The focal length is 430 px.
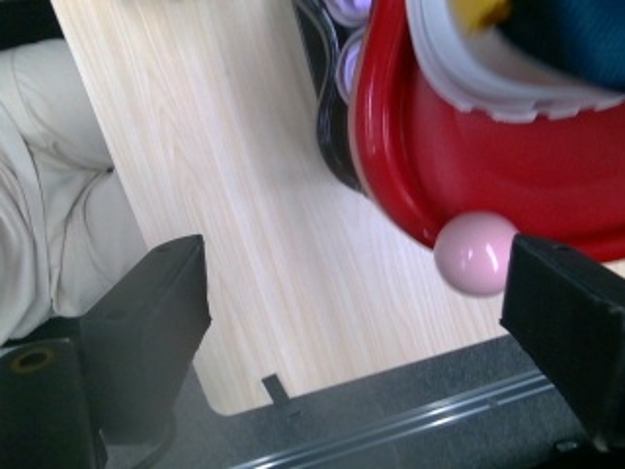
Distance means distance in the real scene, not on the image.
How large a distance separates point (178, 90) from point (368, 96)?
0.35m

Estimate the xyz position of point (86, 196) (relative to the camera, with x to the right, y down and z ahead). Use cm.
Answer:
(-30.0, -5.1, 56.6)

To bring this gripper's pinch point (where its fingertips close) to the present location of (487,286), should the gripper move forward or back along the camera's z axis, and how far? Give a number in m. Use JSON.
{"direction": "forward", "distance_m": 0.036}

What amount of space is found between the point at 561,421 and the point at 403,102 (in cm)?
155.4

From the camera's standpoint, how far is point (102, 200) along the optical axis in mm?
565

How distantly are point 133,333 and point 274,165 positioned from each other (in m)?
0.42

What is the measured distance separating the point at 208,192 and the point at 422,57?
36.6 centimetres

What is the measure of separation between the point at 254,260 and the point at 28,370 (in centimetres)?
44.1

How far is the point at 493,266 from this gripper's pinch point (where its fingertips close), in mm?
62

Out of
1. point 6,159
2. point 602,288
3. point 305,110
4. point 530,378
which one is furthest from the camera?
point 530,378

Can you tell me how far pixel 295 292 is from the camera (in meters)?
0.51

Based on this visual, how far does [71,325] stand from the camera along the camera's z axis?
2.196 ft

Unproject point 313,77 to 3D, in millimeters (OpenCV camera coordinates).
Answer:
(1, -167, 449)

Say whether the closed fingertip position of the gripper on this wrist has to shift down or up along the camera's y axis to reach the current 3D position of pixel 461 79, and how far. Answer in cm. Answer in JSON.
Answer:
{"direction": "up", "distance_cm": 5.9}

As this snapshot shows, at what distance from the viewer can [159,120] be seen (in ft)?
1.52

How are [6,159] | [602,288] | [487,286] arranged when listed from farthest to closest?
[6,159], [487,286], [602,288]

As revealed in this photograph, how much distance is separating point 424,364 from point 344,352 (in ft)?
2.82

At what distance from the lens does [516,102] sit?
14.4cm

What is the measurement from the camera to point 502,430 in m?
1.36

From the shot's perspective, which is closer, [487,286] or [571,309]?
[571,309]

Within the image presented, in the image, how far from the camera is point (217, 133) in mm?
468

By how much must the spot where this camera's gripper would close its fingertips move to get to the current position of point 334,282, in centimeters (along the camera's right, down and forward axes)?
(1.7, 5.1, 39.8)

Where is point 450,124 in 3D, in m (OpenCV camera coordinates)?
(0.056, -0.045, 0.171)

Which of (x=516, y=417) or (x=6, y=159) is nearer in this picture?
(x=6, y=159)

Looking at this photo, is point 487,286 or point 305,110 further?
point 305,110

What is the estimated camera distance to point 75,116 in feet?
1.74

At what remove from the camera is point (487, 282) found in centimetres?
14.7
